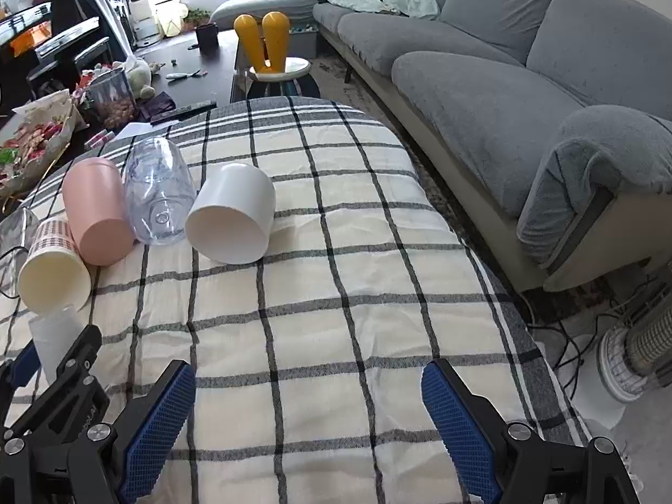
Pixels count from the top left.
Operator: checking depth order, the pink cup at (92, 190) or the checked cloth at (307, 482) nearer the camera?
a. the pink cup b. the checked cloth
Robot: b.
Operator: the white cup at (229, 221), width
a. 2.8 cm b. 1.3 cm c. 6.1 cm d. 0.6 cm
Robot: c.
